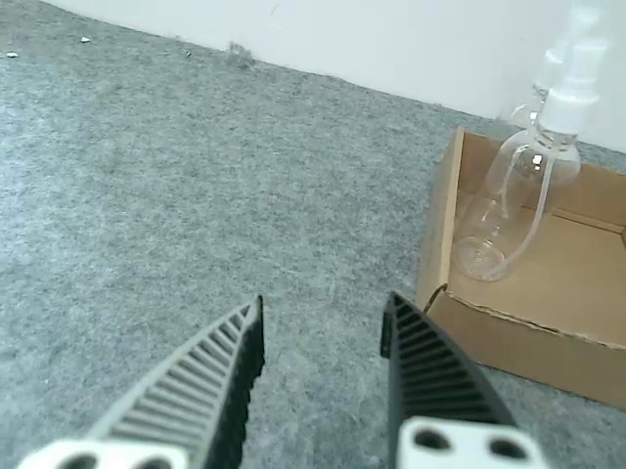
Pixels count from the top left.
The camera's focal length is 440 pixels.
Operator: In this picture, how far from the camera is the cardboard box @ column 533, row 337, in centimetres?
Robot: About 21.6cm.
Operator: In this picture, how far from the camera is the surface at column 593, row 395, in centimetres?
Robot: About 23.8cm.
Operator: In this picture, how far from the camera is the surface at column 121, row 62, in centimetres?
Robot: About 44.8cm.
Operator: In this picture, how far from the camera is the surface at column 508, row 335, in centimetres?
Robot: About 22.0cm.
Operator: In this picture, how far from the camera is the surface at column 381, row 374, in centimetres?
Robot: About 23.8cm.
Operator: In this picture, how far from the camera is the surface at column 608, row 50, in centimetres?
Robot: About 39.5cm.
